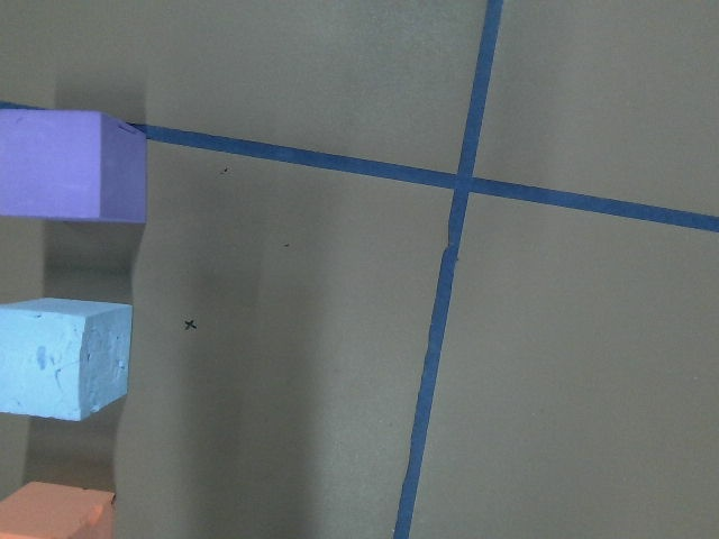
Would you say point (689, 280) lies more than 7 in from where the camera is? yes
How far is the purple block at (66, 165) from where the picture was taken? 11.4 in
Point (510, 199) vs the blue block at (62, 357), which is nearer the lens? the blue block at (62, 357)
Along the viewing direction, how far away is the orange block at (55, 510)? 13.0 in
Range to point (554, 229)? 13.6 in
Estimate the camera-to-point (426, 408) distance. 13.9 in
